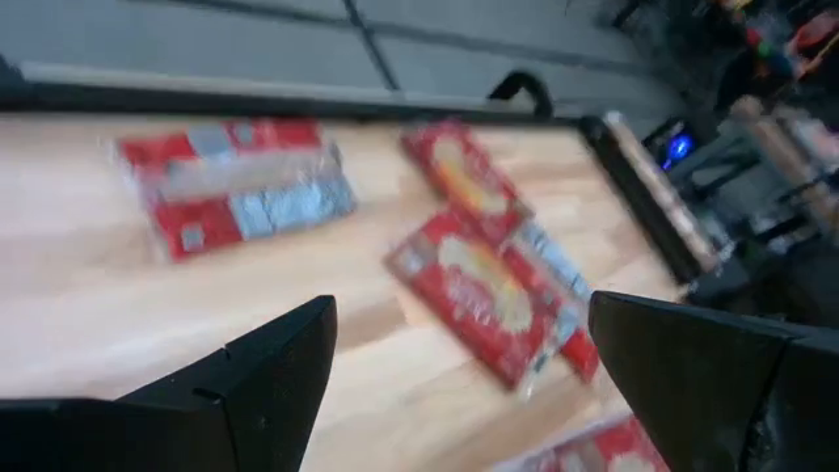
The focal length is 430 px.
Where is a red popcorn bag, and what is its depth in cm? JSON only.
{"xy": [447, 152], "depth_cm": 49.9}
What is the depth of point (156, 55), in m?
1.515
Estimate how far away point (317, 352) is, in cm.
9.2
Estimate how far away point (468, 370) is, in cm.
38.5
